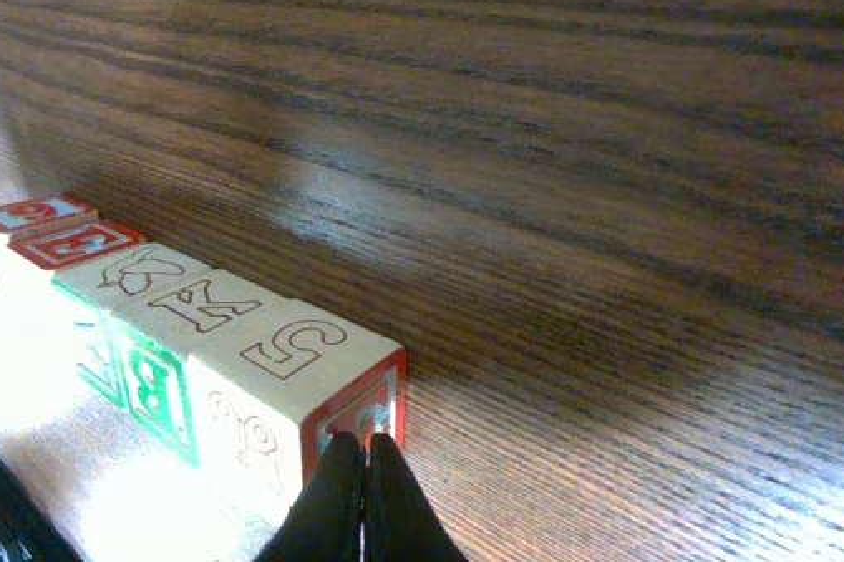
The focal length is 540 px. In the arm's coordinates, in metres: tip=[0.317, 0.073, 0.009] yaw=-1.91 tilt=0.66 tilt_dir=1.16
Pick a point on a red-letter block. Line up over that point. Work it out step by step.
Red-letter block: pixel (9, 222)
Going straight down, the gripper lands at: (413, 410)
Error right in the image ≈ -0.132 m
Error up in the image ≈ 0.018 m
Image right, in the arm's axes = (cos(yaw), sin(yaw)) = (cos(-1.91), sin(-1.91)) = (-0.333, -0.943)
Image up, in the arm's axes = (-sin(yaw), cos(yaw)) = (0.943, -0.333)
Move = error right × image right + error up × image up = -0.132 × (-0.333, -0.943) + 0.018 × (0.943, -0.333) = (0.061, 0.118) m
Goal = tip + move = (0.317, 0.073) + (0.061, 0.118) = (0.378, 0.191) m
Distance to move = √(0.061² + 0.118²) = 0.133 m
Lined up before the move (within 0.02 m)? 0.133 ≥ 0.02, so no
